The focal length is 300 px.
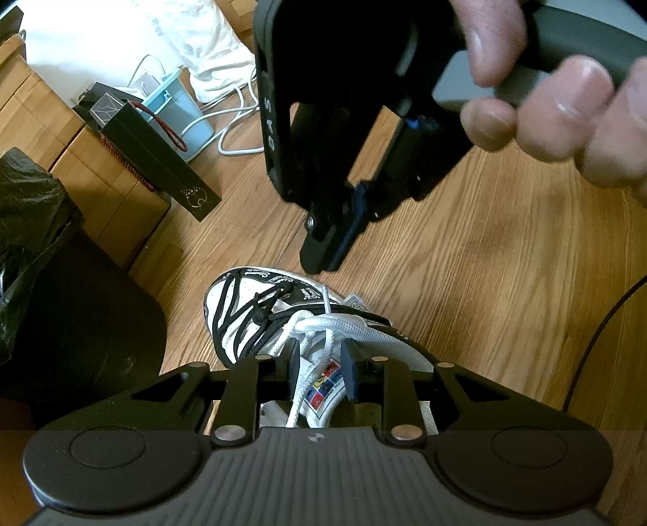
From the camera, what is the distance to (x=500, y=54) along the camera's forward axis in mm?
46

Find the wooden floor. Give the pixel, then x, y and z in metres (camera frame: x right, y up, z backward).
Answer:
(464, 283), at (0.128, -0.011, -0.243)

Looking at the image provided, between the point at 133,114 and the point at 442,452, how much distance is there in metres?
0.421

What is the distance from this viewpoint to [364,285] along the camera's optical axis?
0.931ft

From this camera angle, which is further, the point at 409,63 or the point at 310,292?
the point at 310,292

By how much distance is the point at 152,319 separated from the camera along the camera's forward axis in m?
0.344

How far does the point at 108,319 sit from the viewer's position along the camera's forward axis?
0.870ft

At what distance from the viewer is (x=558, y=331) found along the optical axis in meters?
0.186

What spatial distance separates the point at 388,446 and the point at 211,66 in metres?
0.876

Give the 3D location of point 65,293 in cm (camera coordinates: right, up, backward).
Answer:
(-24.0, -2.1, -20.9)

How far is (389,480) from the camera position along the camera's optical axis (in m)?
0.045

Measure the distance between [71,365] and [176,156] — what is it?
0.296 metres

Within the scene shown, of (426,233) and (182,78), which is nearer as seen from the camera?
(426,233)

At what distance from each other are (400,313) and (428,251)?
0.067 m

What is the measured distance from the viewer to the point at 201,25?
20.79 inches

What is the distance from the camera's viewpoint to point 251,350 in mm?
190

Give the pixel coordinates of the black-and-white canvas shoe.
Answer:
(259, 307)

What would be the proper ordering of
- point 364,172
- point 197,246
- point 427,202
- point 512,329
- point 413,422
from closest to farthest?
1. point 413,422
2. point 512,329
3. point 427,202
4. point 364,172
5. point 197,246

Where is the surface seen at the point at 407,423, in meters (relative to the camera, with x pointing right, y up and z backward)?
(0.020, -0.035, -0.060)
